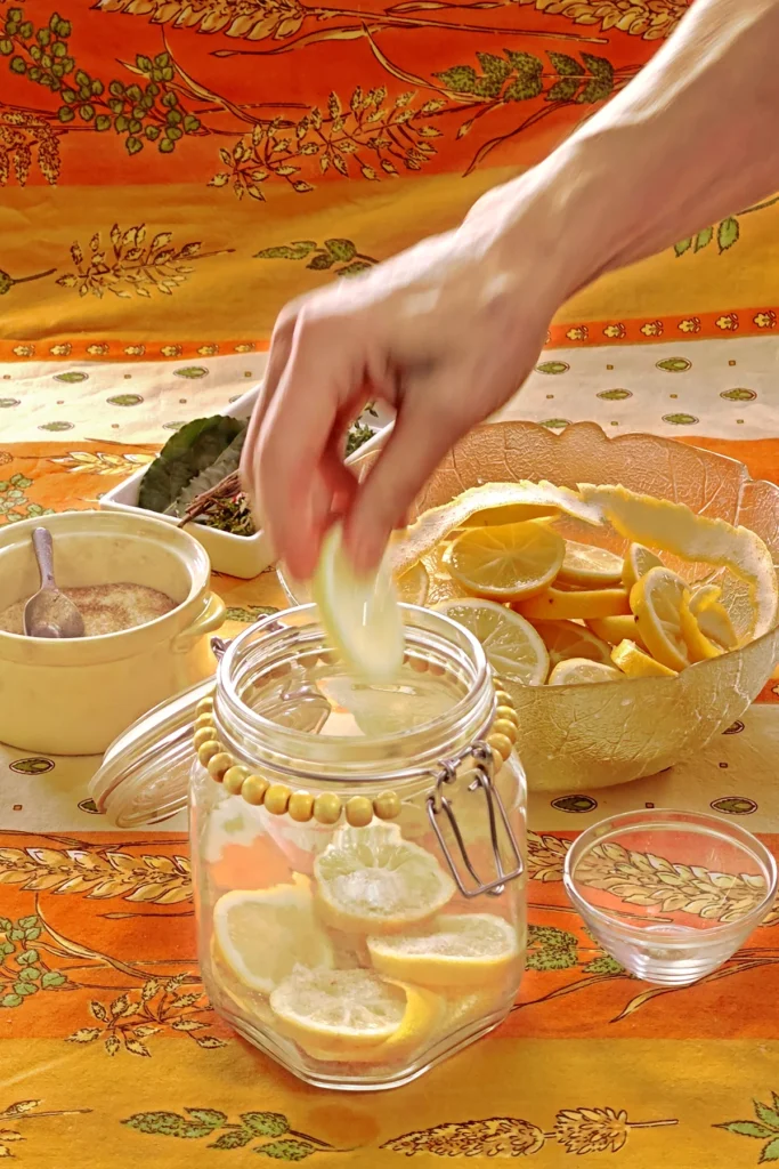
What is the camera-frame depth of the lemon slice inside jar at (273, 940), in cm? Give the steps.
Edge pixels: (228, 892), (269, 994)
True size parallel to the image plane: about 4.3 cm
Size in pixels = sqrt((269 - 228)^2 + (994 - 892)^2) = 110 px
Focal length: about 3140 px
Depth = focal length * true size / size in pixels = 3140 * 4.3 / 110 = 122.7 cm
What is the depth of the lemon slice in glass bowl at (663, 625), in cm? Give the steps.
Edge pixels: (661, 567), (667, 667)
True size parallel to the image plane: about 4.3 cm
Size in pixels = sqrt((667 - 661)^2 + (667 - 567)^2) = 100 px
Depth = focal length * true size / size in pixels = 3140 * 4.3 / 100 = 135.0 cm
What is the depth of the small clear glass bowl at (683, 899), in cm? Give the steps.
Edge pixels: (563, 880), (778, 880)
True size parallel to the image plane: about 8.9 cm
Size in pixels = 778 - 563 = 215 px
Depth = focal length * true size / size in pixels = 3140 * 8.9 / 215 = 130.0 cm
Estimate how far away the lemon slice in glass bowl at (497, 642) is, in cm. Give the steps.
Edge pixels: (463, 597), (544, 684)
True size parallel to the image plane: about 5.1 cm
Size in pixels = sqrt((544 - 463)^2 + (684 - 597)^2) = 119 px
Depth = focal length * true size / size in pixels = 3140 * 5.1 / 119 = 134.6 cm
